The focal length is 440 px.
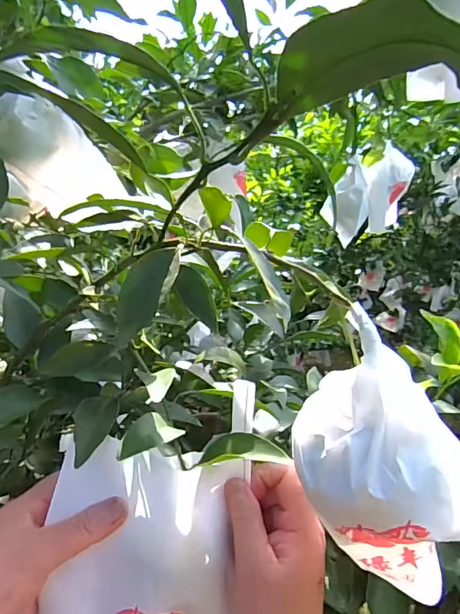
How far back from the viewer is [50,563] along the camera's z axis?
0.251 metres

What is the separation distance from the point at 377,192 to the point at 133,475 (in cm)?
72.2

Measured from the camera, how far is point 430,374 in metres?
0.381

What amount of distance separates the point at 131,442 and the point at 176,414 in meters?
0.142

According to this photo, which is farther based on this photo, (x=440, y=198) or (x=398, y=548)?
(x=440, y=198)

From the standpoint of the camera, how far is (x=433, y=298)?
2304 mm

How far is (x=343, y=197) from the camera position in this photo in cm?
81.7

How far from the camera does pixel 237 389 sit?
0.295 meters

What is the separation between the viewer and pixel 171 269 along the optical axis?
0.687ft

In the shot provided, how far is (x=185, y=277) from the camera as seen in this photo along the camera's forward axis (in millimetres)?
225

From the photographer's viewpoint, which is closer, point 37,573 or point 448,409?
point 37,573

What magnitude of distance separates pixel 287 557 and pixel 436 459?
4.60 inches

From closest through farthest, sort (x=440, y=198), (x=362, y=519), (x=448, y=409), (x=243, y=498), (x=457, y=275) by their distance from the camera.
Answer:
(x=362, y=519) → (x=243, y=498) → (x=448, y=409) → (x=440, y=198) → (x=457, y=275)

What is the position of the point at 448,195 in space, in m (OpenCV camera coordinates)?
(0.827, -0.423, 1.684)

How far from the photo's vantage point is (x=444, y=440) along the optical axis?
0.746ft

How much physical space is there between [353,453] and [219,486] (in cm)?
12.4

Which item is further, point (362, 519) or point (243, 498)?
point (243, 498)

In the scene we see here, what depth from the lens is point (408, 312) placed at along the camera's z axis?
2219mm

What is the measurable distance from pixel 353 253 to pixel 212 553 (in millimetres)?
1703

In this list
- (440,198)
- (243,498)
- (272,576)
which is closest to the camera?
(272,576)

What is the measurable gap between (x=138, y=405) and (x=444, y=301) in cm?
230.7

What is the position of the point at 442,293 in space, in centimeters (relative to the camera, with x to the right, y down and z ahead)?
(110.8, -7.2, 231.5)

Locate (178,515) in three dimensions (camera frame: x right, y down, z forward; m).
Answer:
(-0.030, 0.121, 0.257)
